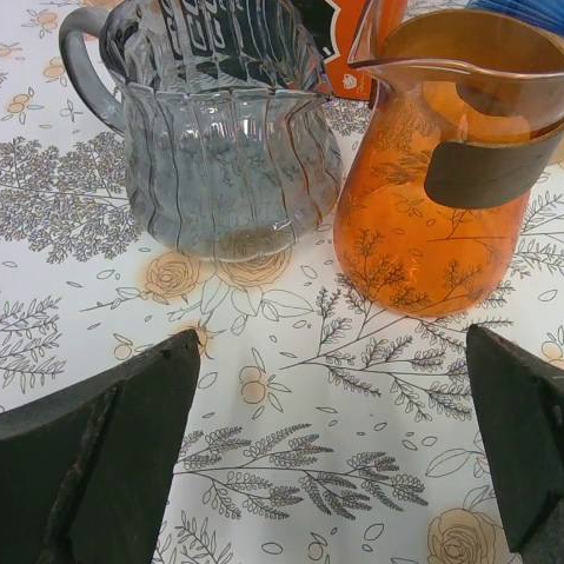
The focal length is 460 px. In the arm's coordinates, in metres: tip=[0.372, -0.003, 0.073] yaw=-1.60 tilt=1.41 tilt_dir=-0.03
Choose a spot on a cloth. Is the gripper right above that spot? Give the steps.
Cloth: at (332, 446)
Where the gripper would land: (333, 400)
Gap right in the picture: about 0.000 m
Gap up in the picture: about -0.019 m
Picture right, in the arm's axes = (cos(yaw), sin(yaw)) = (cos(-1.60), sin(-1.60)) = (-0.029, -1.000)
Picture up, in the arm's axes = (-sin(yaw), cos(yaw)) = (1.000, -0.029)
Move = gap right * picture right + gap up * picture up = 0.000 * (-0.029, -1.000) + (-0.019) * (1.000, -0.029) = (-0.019, 0.001) m
New position = tip + move = (0.372, -0.003) + (-0.019, 0.001) = (0.353, -0.002) m
Length of the move = sqrt((-0.019)^2 + 0.001^2) = 0.019 m
Lined up (within 0.02 m)? 0.019 < 0.02, so yes
